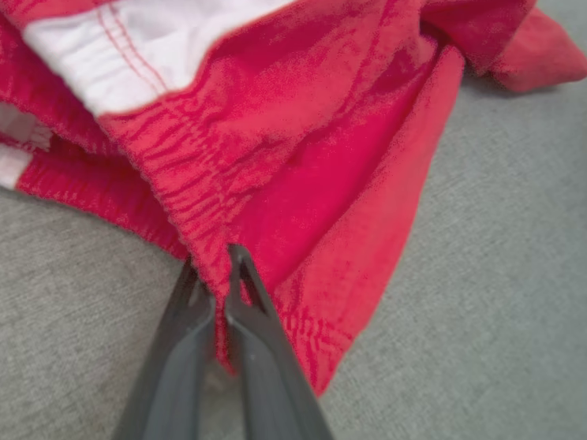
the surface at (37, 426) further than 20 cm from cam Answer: no
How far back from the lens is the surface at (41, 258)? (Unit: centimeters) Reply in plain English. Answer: The surface at (41, 258) is at a depth of 10.1 cm.
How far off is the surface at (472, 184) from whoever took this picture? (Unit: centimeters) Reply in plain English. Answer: Relative to the camera, the surface at (472, 184) sits at a depth of 18.4 cm.
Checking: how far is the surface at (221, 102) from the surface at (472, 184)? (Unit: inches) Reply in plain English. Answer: The surface at (221, 102) and the surface at (472, 184) sit about 5.2 in from each other.
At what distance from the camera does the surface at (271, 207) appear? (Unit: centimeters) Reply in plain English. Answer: The distance between the lens and the surface at (271, 207) is 12.5 cm.
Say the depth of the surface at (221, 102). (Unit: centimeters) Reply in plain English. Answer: The surface at (221, 102) is at a depth of 9.3 cm.
